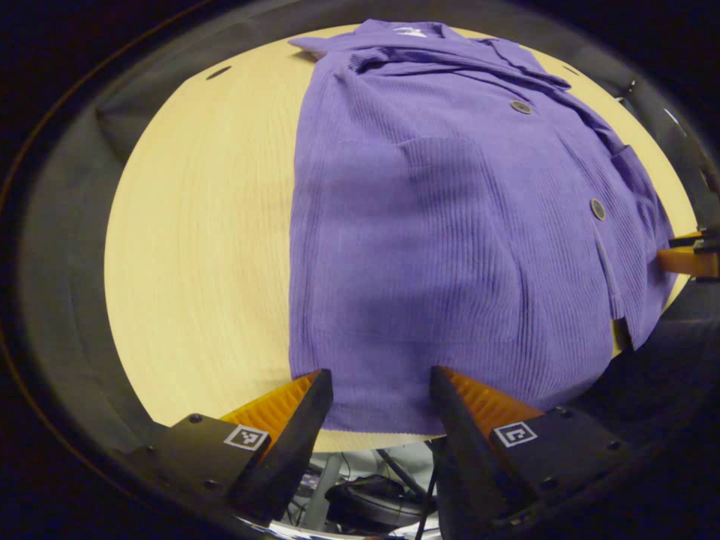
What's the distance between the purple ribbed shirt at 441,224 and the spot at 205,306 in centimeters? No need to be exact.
approx. 18 cm
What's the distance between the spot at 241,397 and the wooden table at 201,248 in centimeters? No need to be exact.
approx. 14 cm
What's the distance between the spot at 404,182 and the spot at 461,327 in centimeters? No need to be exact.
approx. 11 cm
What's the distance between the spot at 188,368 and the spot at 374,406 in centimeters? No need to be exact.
approx. 16 cm
